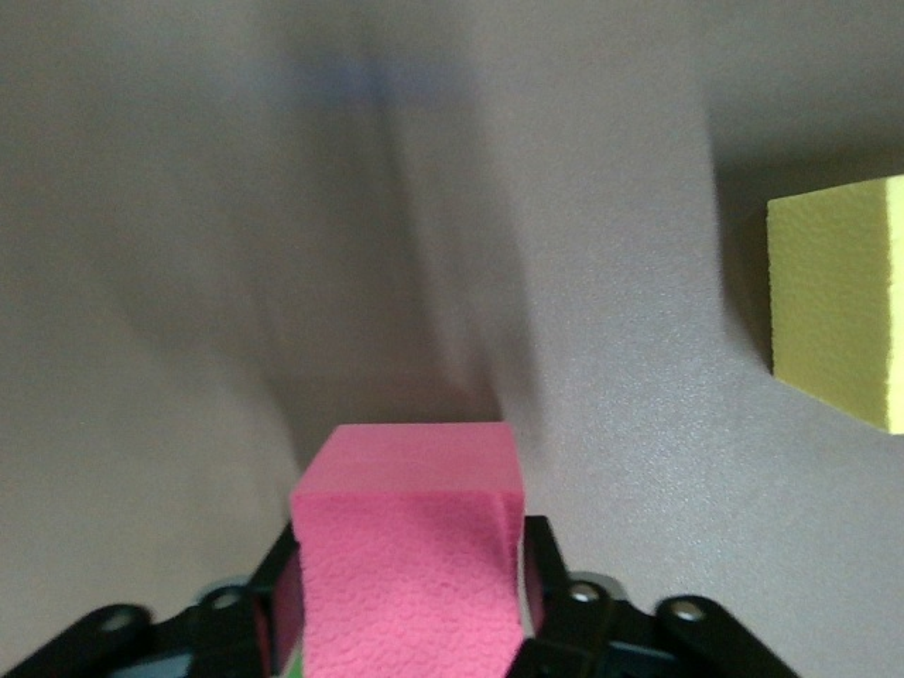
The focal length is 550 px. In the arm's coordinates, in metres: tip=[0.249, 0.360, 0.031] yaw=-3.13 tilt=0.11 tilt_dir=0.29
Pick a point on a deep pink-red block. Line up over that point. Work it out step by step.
Deep pink-red block: pixel (410, 509)
Where the gripper would land: (418, 540)
Offset right in the picture ≈ 0.002 m
Offset up in the picture ≈ 0.020 m
Picture right, in the arm's axes = (cos(yaw), sin(yaw)) = (cos(-3.13), sin(-3.13)) = (-1.000, -0.012)
Picture up, in the arm's axes = (-sin(yaw), cos(yaw)) = (0.012, -1.000)
Move = offset right × picture right + offset up × picture up = 0.002 × (-1.000, -0.012) + 0.020 × (0.012, -1.000) = (-0.002, -0.020) m
Goal = tip + move = (0.249, 0.360) + (-0.002, -0.020) = (0.247, 0.340) m
Length of the move = √((-0.002)² + (-0.020)²) = 0.02010 m
Already lined up (within 0.02 m)? 0.02010 ≥ 0.02, so no
